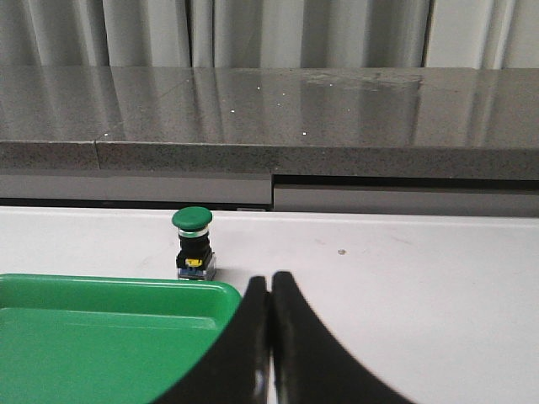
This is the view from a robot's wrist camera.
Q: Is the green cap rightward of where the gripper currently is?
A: No
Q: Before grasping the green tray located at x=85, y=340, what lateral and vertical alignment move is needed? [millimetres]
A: 158 left and 171 down
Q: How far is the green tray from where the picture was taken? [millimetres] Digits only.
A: 354
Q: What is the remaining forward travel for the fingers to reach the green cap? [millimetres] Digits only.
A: 256
